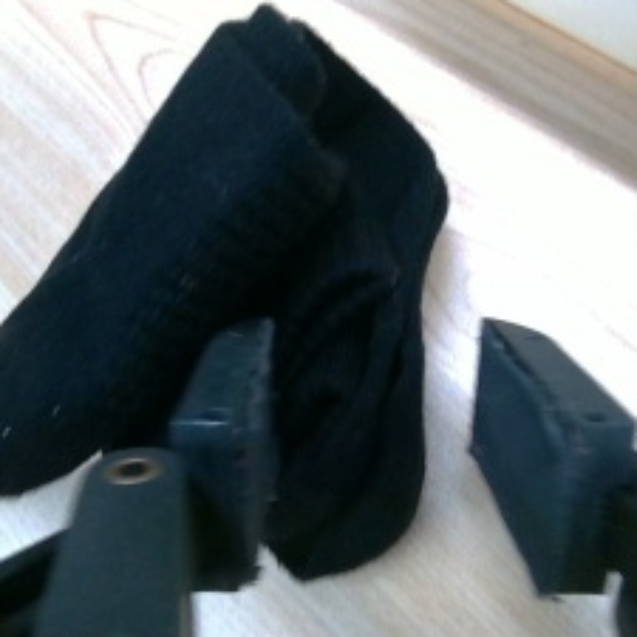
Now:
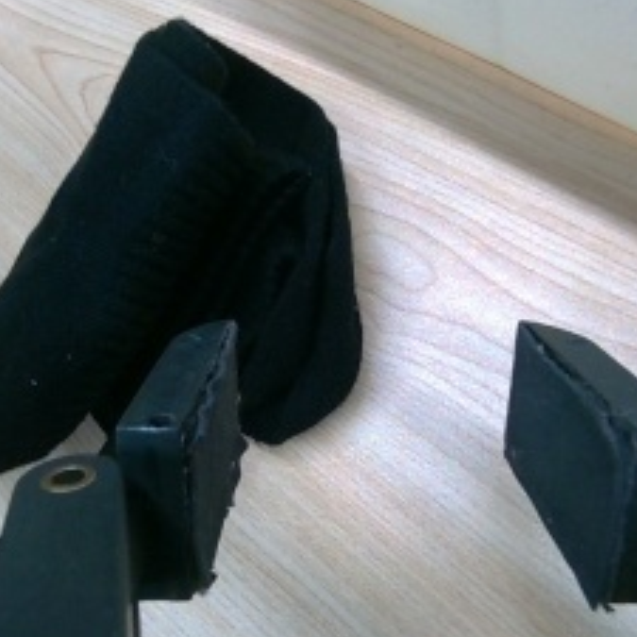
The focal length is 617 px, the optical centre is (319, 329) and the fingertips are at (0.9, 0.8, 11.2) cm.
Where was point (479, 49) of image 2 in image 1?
[630, 57]
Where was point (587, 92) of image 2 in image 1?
out of view
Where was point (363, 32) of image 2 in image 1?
[481, 23]
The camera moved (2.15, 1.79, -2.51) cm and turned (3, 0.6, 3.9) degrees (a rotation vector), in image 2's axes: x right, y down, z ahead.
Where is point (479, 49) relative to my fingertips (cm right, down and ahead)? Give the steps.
Match in image 1: (630, 57)
Lens distortion: small
With the camera's turn undone = (630, 57) rotated by (-3, -0.6, -3.9) degrees = (598, 76)
Parallax in x = 598 - 479 = 119 px
Pixels from centre = 598 - 319 = 279 px
Depth = (focal length * move right - pixels from centre * move ahead) / parallax = (617 * 2.15 - 279 * (-2.51)) / 119 = (1326.55 - (-700.29)) / 119 = 2026.84 / 119 = 17.0 cm
Right of the camera = (x - centre x) * depth / focal length = (479 - 319) * 17.0 / 617 = 4.4 cm
Down from the camera = (y - centre y) * depth / focal length = (49 - 329) * 17.0 / 617 = -7.7 cm
From the fingertips = (right, down, depth) - fingertips = (4.4, -7.7, 17.0) - (0.9, 0.8, 11.2) = (3.5, -8.5, 5.8) cm
Is that point where the fingertips would close? no
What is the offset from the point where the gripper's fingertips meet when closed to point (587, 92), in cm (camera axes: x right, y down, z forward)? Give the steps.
Match in image 1: out of view, so can't triangulate
Depth: about 15.3 cm
Right of the camera = (x - centre x) * depth / focal length = (587 - 319) * 15.3 / 617 = 6.6 cm
Down from the camera = (y - centre y) * depth / focal length = (92 - 329) * 15.3 / 617 = -5.9 cm
From the fingertips = (right, down, depth) - fingertips = (6.6, -5.9, 15.3) - (0.9, 0.8, 11.2) = (5.7, -6.7, 4.1) cm
Is that point where the fingertips would close? no
